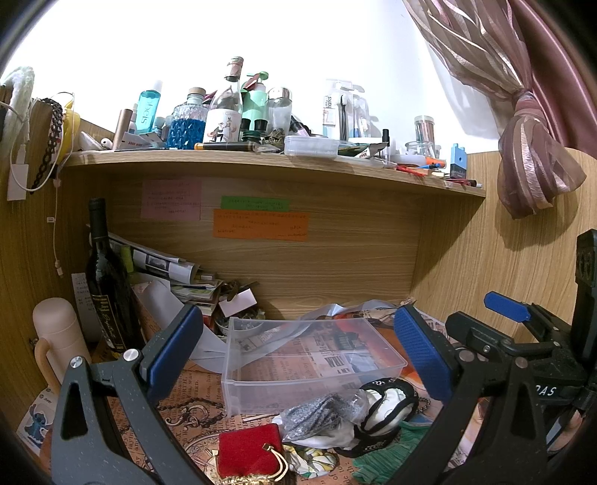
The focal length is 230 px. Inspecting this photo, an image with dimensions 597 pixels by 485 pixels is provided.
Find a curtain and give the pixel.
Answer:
(530, 149)

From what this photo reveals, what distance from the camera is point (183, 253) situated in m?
0.466

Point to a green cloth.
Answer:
[388,455]

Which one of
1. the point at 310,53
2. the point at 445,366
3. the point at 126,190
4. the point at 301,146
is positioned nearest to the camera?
the point at 445,366

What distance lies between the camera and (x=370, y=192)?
52.3cm

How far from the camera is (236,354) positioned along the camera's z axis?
33.1 centimetres

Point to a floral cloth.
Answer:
(312, 459)

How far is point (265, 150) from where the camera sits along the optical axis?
26.5 cm

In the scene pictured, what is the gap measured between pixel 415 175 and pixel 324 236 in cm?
26.6

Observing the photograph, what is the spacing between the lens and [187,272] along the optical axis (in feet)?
1.149

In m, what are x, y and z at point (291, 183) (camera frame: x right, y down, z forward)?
(-0.014, -0.124, 0.486)

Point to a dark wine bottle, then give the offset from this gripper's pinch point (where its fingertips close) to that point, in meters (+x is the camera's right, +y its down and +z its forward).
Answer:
[106, 276], offset (-0.267, 0.015, 0.105)

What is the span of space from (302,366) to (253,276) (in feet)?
0.753

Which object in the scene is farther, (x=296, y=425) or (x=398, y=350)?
(x=398, y=350)

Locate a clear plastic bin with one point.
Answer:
(299, 354)

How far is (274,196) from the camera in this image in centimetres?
48.4

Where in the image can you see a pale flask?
(56, 336)

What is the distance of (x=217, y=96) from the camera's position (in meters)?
0.281

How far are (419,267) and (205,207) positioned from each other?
1.834 ft

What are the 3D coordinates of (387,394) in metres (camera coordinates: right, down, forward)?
(0.115, 0.197, 0.228)

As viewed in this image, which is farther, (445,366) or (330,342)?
(330,342)

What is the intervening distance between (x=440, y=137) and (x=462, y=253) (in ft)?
1.075

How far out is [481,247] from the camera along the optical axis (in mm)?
357
